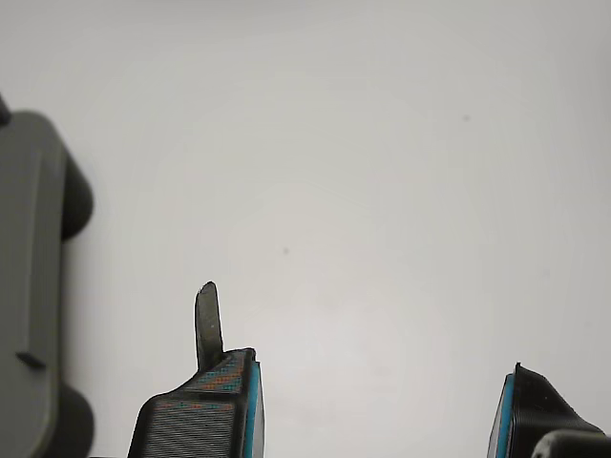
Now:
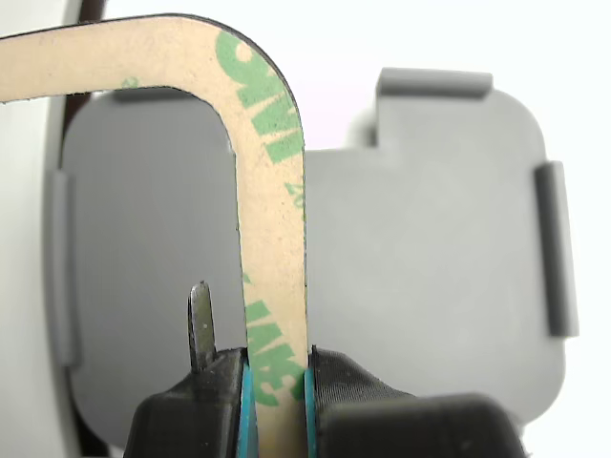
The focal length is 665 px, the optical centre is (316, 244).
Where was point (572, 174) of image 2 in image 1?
[168, 198]
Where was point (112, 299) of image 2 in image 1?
out of view
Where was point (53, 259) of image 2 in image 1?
out of view
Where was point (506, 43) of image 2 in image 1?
[115, 83]
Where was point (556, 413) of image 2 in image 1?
out of view
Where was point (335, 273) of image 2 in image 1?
out of view
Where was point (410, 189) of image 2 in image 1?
out of view
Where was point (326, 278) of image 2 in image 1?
out of view
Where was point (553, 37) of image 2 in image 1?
[172, 64]
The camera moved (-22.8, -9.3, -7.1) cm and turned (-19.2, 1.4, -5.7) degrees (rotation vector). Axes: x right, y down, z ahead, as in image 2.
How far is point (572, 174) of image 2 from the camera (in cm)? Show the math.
Same point in image 1: (168, 198)
Lens distortion: too large to triangulate
Depth ≈ 36.7 cm
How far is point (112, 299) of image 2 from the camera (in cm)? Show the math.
Same point in image 1: out of view, so can't triangulate
Depth ≈ 30.9 cm
